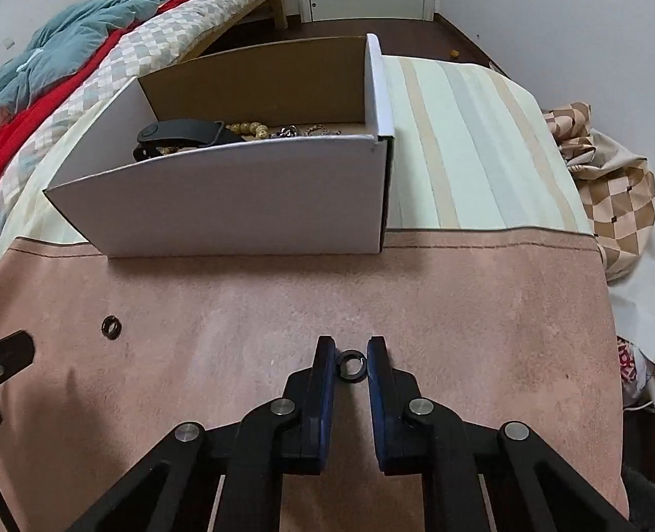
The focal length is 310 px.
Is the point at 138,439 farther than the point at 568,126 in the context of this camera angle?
No

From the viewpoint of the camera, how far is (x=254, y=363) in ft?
0.42

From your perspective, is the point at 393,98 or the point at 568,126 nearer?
the point at 393,98

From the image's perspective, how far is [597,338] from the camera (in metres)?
0.11

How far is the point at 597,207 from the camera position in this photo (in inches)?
16.90

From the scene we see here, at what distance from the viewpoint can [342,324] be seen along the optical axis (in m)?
0.14

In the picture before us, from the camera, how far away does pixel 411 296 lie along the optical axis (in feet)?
0.45

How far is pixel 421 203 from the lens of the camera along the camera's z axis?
0.17m

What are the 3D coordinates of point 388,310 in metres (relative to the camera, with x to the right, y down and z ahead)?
(0.027, 0.020, 0.136)

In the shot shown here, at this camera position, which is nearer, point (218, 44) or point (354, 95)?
point (354, 95)

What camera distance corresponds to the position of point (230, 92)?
7.42 inches

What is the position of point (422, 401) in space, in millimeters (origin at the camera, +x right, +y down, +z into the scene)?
(24, 36, 73)

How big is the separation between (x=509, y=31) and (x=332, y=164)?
1381 millimetres

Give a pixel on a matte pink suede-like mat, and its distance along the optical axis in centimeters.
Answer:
(479,318), 12.8 centimeters

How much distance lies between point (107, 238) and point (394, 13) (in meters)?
2.34

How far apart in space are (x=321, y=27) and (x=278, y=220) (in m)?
2.12

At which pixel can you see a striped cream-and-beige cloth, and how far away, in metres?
(464,136), 0.194 metres

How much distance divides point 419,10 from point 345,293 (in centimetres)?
236.1

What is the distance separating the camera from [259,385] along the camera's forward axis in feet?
0.41
